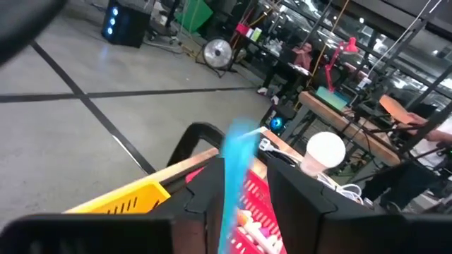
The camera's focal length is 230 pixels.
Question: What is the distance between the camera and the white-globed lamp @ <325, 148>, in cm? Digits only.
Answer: 35.1

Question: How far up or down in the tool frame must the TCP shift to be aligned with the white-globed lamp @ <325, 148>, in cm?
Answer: 9.3 down

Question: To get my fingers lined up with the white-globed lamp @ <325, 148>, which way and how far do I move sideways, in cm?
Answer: 14.1 to the right

